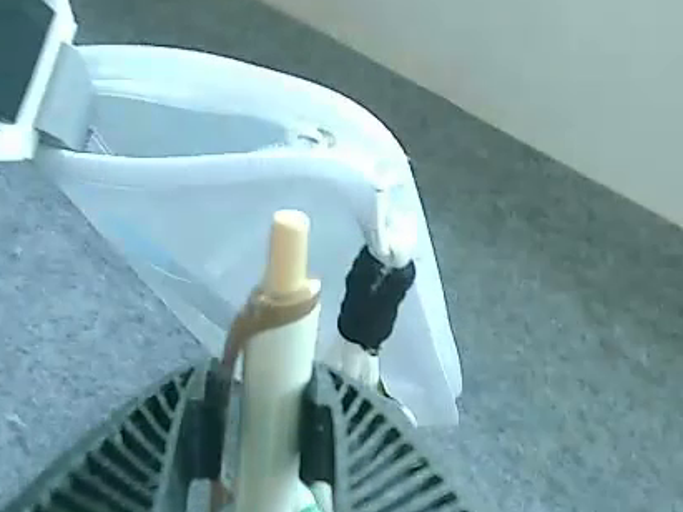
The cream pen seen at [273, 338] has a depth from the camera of 4.5 inches.
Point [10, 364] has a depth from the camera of 15.1 inches.
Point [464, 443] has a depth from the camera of 15.0 inches.
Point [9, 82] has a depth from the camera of 7.3 inches.
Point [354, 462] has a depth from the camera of 4.0 inches.
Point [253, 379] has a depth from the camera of 4.6 inches.
